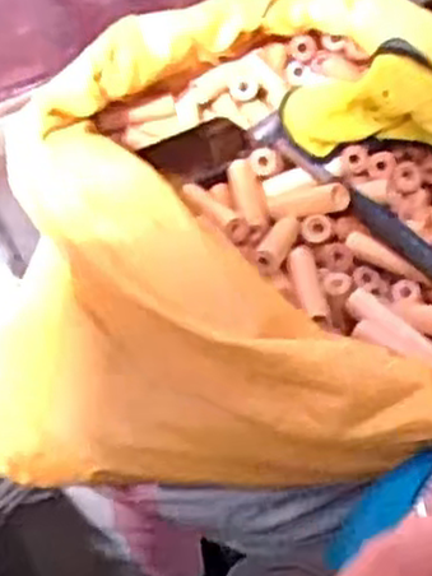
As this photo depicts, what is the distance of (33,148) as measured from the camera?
688mm

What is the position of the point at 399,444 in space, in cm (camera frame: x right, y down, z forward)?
(12.0, 10.2, 59.3)

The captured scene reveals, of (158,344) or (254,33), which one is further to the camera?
(254,33)

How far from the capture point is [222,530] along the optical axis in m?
0.766

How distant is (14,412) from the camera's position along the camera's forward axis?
0.736m

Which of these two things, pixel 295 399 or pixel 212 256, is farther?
pixel 212 256

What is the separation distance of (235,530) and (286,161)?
0.312 metres

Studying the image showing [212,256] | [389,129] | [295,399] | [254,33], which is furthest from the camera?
[254,33]

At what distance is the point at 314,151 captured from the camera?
0.767 meters

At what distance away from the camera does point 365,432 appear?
58.7cm

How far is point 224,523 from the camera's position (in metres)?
0.760

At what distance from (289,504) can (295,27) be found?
0.411 metres

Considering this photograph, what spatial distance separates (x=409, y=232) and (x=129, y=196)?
0.705ft

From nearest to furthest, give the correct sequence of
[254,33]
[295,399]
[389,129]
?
[295,399] < [389,129] < [254,33]

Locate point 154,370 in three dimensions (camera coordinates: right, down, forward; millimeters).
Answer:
(-41, 58, 656)

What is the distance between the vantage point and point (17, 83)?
86.3 centimetres

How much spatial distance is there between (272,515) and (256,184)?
27.4 cm

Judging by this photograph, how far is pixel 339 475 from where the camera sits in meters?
0.663

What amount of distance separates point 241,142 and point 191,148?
53mm

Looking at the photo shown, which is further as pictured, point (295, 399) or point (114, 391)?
point (114, 391)

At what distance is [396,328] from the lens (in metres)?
0.671

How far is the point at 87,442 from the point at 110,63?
310mm

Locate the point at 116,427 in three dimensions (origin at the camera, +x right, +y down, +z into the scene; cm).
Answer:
(-7.2, 10.4, 69.9)
